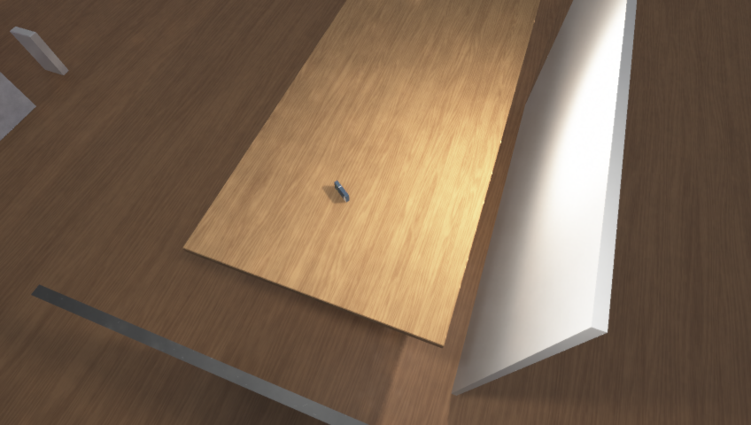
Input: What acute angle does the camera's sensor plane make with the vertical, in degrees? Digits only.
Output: 61
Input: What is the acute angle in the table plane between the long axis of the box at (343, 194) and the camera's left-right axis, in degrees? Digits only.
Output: 55
